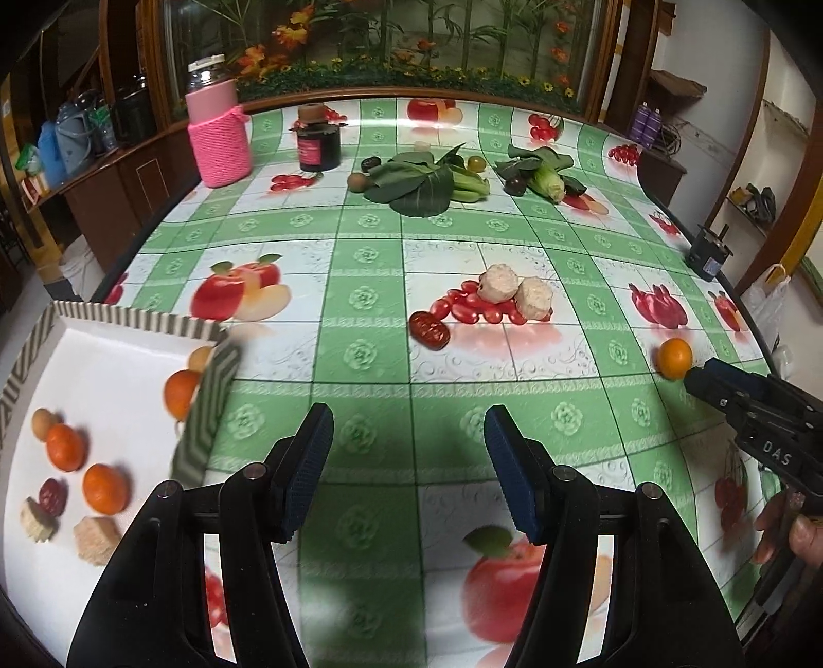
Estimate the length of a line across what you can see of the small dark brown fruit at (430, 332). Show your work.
Physical span ≈ 2.8 cm
Opposite edges: (410, 316), (445, 345)
Span in pixels = √((445 - 410)² + (345 - 316)²) = 45 px
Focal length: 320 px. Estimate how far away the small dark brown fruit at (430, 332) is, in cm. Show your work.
Distance = focal length × physical span / span in pixels = 320 × 2.8 / 45 = 19.9 cm
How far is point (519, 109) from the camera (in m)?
0.414
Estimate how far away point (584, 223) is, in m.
0.328
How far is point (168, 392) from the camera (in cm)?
13.5
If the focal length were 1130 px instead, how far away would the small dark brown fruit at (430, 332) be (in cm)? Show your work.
Distance = focal length × physical span / span in pixels = 1130 × 2.8 / 45 = 70.3 cm
